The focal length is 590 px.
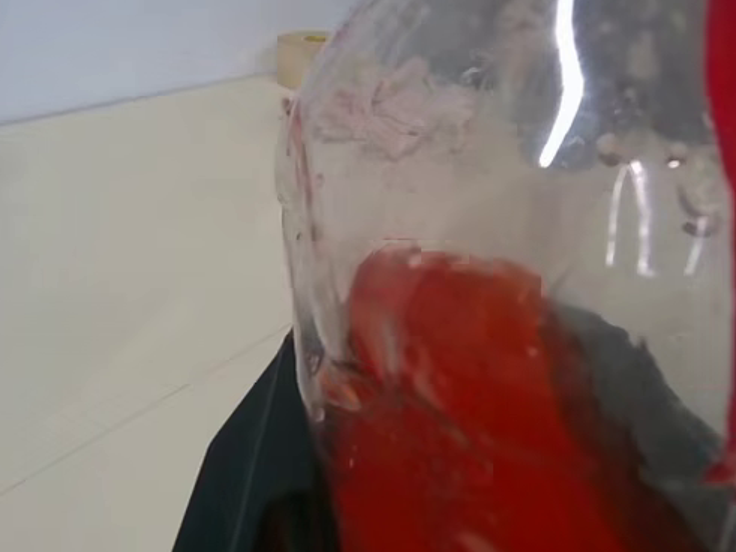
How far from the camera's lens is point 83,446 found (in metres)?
0.236

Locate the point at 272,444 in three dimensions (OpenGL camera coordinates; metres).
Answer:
(-0.011, -0.019, -0.068)

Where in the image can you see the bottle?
(547, 279)

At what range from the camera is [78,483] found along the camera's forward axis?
22.1 cm

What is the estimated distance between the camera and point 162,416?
250 mm

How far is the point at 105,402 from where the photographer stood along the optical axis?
0.256 meters

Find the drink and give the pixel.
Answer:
(487, 504)

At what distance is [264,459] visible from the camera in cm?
6.6

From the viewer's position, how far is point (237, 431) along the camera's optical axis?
70mm

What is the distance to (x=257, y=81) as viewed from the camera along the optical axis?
0.679 metres

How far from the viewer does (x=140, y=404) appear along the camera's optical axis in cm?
25.5
